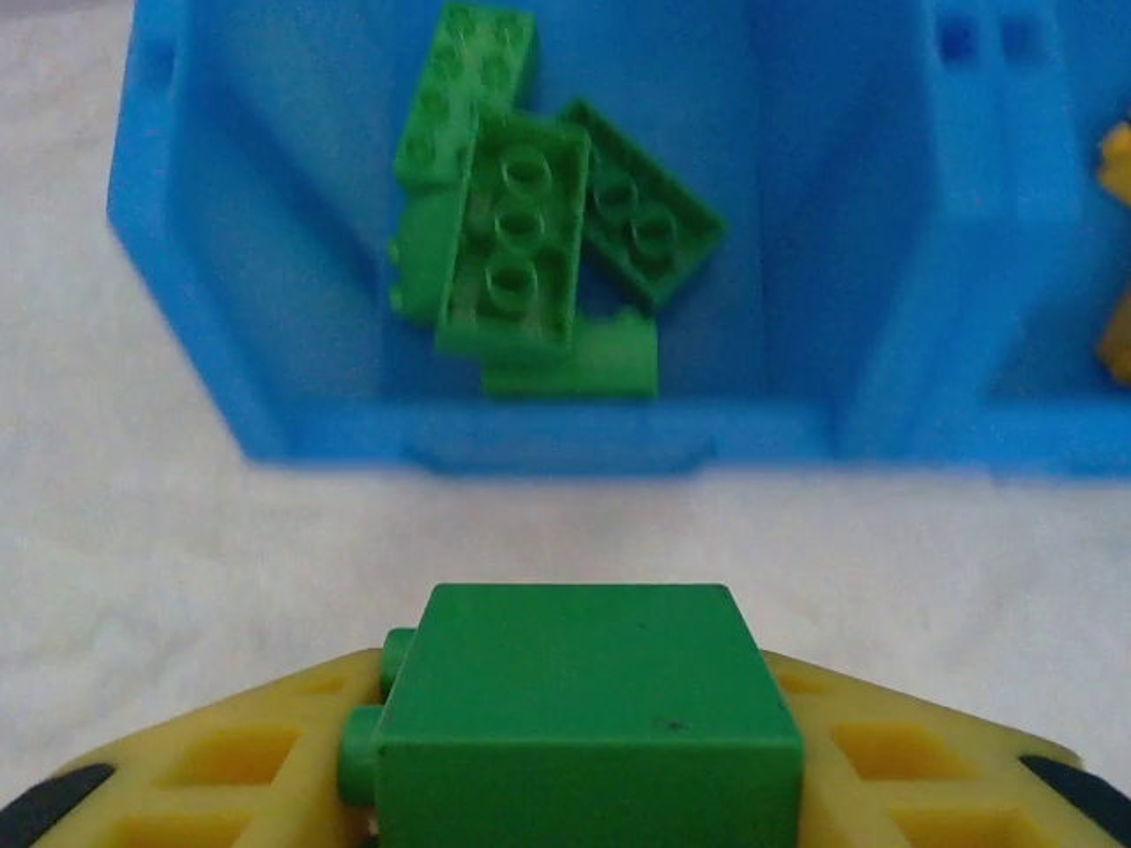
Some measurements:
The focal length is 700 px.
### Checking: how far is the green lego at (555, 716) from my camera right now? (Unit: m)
Approximately 0.064 metres

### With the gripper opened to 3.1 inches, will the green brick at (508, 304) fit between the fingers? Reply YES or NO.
YES

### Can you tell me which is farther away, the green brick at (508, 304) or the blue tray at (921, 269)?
The green brick

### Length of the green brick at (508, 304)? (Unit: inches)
Approximately 2.5 inches

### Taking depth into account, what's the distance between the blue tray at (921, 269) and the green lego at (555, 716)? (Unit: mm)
Approximately 100 millimetres

